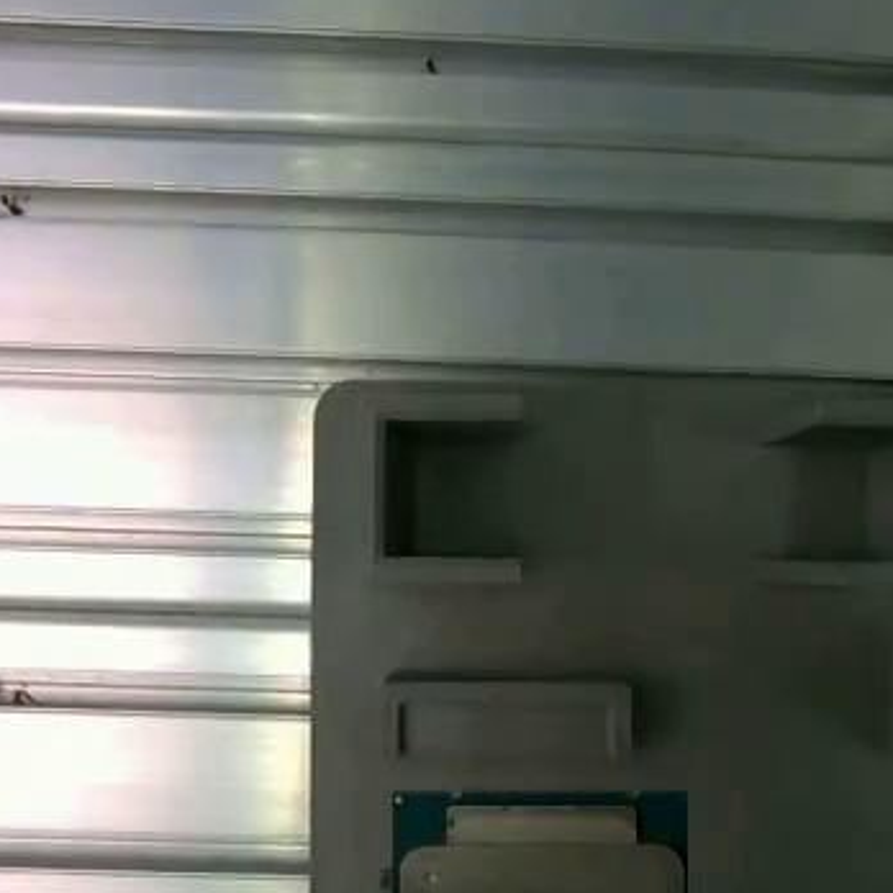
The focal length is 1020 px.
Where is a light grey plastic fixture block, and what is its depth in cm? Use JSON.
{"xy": [878, 468], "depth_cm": 23.8}
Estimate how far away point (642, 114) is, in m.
0.251
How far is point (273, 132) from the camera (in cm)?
25.0
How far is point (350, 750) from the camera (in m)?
0.244
